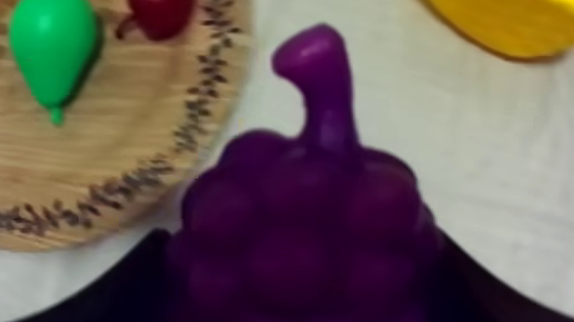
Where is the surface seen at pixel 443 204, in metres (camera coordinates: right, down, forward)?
(0.105, 0.030, 0.314)

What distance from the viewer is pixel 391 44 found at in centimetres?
33.8

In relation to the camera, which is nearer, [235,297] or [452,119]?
[235,297]

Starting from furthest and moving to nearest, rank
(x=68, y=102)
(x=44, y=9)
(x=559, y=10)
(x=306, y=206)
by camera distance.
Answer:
(x=68, y=102) > (x=44, y=9) > (x=559, y=10) > (x=306, y=206)

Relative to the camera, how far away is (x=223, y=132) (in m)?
0.32

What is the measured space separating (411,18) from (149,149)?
0.21m

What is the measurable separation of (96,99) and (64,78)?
0.099ft

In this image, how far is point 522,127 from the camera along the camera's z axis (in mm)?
329

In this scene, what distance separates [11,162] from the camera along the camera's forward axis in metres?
0.30

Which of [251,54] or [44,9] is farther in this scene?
[251,54]

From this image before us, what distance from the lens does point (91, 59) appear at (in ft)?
1.06

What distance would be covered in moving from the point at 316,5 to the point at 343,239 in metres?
0.28

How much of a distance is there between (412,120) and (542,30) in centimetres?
11.0

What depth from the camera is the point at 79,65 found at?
0.993 feet

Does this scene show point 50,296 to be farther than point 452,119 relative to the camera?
No

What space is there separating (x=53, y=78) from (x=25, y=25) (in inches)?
1.58

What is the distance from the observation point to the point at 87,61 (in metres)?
0.32

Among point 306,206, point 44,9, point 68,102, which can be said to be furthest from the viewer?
point 68,102

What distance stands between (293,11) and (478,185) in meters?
0.18

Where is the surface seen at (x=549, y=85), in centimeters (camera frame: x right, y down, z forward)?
(20.6, -5.8, 33.9)

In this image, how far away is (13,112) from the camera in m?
0.31

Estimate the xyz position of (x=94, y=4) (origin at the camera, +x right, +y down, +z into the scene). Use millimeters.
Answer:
(-147, -116, 333)

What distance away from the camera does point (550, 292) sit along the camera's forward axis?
0.997ft
